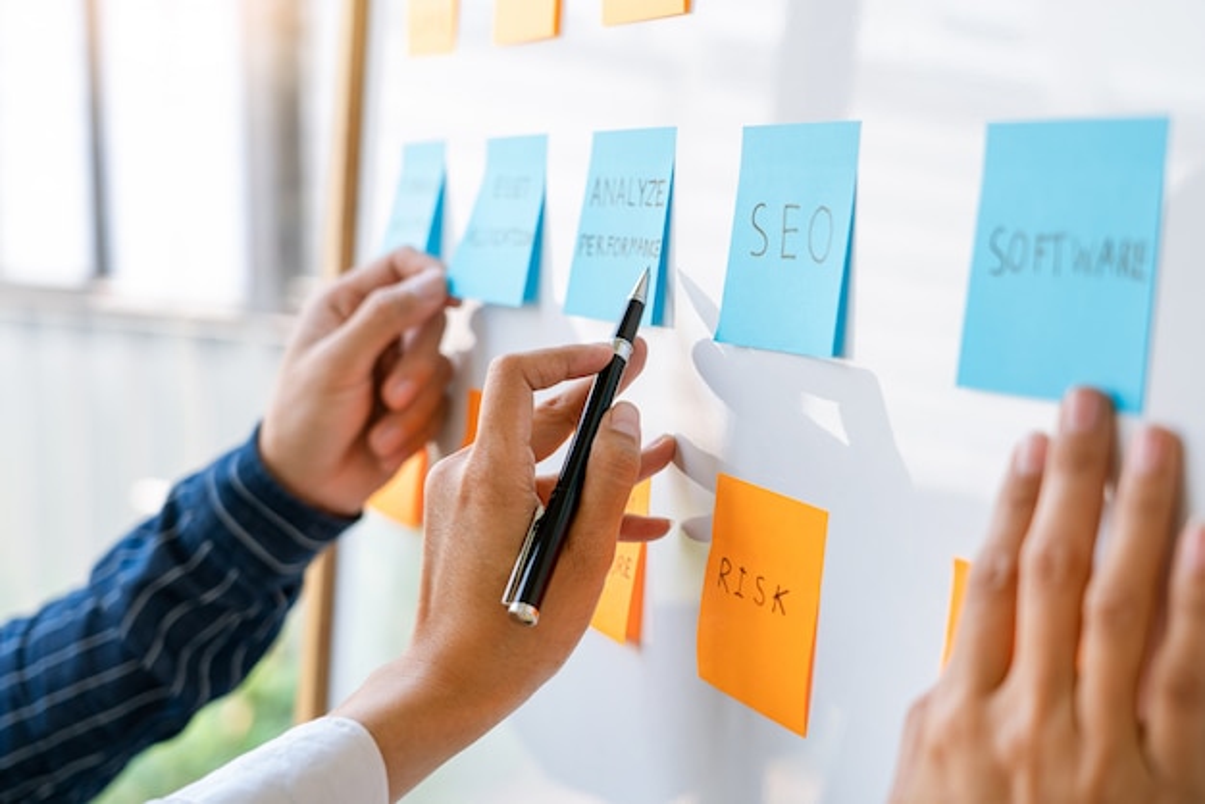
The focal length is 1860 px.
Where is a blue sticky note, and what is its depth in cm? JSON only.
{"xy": [1067, 260], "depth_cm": 51.2}
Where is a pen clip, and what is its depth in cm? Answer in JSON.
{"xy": [522, 558], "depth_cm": 61.7}
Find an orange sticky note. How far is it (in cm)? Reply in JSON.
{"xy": [763, 601], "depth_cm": 62.0}
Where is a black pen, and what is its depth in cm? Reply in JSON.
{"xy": [572, 476], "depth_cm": 62.5}
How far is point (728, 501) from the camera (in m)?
0.635
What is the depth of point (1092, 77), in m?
0.507
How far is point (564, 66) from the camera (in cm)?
72.4
